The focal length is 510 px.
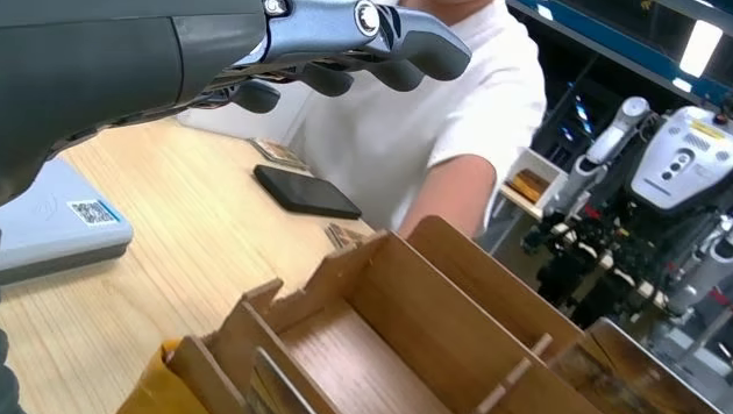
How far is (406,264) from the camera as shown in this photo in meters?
0.279

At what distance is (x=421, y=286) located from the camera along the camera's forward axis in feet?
0.900

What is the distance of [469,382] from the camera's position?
26.3 cm

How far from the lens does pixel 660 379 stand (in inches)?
7.79

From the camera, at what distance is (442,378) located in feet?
0.887

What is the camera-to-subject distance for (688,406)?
195 mm

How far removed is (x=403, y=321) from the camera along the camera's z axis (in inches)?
11.10

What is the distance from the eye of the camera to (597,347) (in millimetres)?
212

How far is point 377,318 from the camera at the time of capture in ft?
0.954
